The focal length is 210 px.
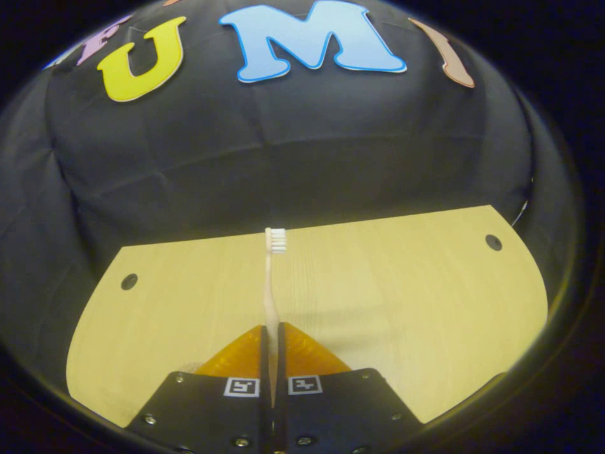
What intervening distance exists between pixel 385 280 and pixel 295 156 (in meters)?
0.333

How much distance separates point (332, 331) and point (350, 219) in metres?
0.347

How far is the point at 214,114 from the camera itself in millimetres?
370

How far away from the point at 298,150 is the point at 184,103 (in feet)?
0.961

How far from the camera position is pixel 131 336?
8.35 inches

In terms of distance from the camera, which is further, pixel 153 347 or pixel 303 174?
pixel 303 174

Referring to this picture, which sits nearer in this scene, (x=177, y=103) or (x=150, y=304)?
(x=150, y=304)

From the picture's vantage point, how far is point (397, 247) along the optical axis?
37.0 cm

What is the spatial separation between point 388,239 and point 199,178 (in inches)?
18.49

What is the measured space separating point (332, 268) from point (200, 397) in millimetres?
313

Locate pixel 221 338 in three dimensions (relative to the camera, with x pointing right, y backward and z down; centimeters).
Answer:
(-10.3, -22.9, 16.9)

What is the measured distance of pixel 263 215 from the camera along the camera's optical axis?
1.786 feet

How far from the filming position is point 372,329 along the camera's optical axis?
0.243 metres

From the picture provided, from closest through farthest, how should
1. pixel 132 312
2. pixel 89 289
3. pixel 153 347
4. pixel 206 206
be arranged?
pixel 153 347 → pixel 132 312 → pixel 206 206 → pixel 89 289

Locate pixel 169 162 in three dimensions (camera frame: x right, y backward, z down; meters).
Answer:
(-0.330, -0.441, -0.203)

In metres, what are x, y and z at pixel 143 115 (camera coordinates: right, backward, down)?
(-0.371, -0.338, -0.342)

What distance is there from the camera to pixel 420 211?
1.671 ft

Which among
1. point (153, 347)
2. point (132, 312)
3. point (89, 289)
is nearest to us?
point (153, 347)

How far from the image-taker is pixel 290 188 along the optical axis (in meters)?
0.491

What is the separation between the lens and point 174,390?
1.76 inches

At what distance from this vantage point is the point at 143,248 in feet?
1.385

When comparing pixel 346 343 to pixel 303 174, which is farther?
pixel 303 174

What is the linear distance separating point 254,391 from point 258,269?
30.0 centimetres
